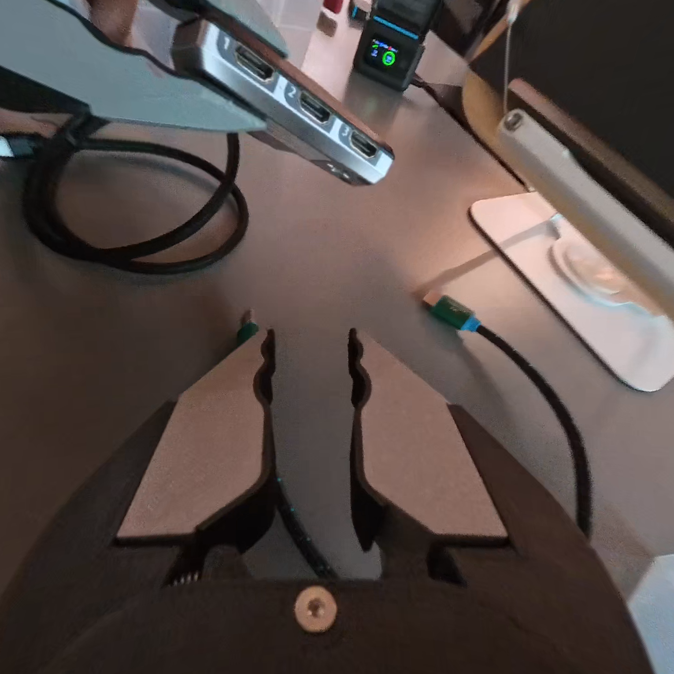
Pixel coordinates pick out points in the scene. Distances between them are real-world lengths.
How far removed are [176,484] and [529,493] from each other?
0.07 metres

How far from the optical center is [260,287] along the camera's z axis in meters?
0.23

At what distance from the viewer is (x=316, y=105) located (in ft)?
0.49

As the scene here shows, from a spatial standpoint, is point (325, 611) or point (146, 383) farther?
point (146, 383)

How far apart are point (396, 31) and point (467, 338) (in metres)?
0.39

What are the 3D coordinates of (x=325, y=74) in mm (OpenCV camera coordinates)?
(-16, -302, 442)

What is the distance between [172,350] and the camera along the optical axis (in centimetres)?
18.5

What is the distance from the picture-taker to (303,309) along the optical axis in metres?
0.23

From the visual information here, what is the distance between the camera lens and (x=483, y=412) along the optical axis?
0.759 feet

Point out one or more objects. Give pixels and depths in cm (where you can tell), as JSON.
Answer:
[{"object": "green HDMI plug", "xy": [451, 311], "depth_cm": 25.9}, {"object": "black cable coil", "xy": [137, 236]}, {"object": "lit display", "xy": [391, 51], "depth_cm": 45.3}, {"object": "switch", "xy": [302, 103], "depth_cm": 14.6}, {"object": "grey table", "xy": [326, 236], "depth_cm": 28.0}]

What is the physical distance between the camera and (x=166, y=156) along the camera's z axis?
0.869ft

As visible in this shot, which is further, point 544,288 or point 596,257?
point 596,257

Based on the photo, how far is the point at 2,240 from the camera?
188 mm

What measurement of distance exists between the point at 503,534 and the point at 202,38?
6.47 inches

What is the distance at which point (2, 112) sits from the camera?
24.4 cm

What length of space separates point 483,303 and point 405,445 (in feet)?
0.79

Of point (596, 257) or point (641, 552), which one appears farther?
point (596, 257)

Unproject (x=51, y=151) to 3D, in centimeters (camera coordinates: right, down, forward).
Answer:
(-18.2, -11.6, 22.5)
